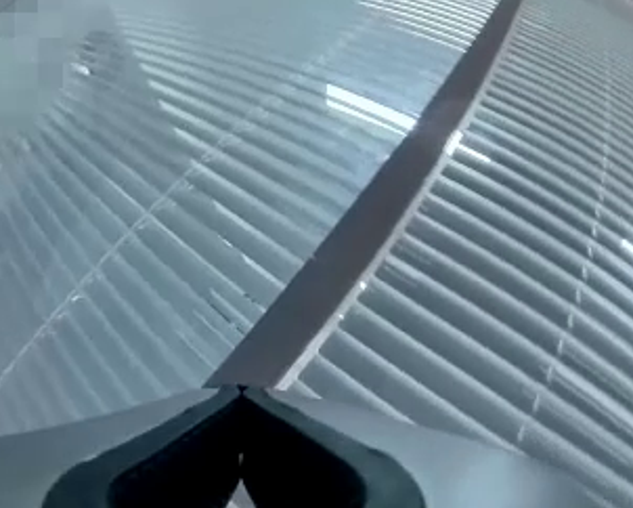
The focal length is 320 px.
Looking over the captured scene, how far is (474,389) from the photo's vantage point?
190 millimetres

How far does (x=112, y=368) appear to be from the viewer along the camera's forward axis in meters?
0.19

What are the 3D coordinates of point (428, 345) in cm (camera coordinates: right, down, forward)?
(7.2, 5.7, 20.2)

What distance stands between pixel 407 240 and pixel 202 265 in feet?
0.50

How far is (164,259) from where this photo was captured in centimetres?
23.5

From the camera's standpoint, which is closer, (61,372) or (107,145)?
(61,372)

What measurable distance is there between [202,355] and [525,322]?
8.57 inches

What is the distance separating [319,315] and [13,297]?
284mm

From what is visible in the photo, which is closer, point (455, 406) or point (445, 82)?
point (455, 406)

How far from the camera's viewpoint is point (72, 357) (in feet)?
0.64

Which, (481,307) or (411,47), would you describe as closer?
(481,307)

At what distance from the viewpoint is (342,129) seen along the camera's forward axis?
28.0 centimetres

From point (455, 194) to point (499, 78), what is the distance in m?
0.17

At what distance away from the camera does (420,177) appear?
0.25 m

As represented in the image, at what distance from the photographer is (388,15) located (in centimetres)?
35.5

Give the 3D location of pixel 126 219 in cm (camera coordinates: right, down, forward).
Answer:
(-17.0, -3.0, 25.0)

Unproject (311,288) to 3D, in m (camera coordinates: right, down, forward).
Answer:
(-0.003, 0.023, 0.214)

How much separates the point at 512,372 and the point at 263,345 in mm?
161

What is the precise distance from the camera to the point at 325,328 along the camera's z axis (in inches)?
7.98

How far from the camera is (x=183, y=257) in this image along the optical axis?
0.772ft

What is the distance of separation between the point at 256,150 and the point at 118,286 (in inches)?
6.74
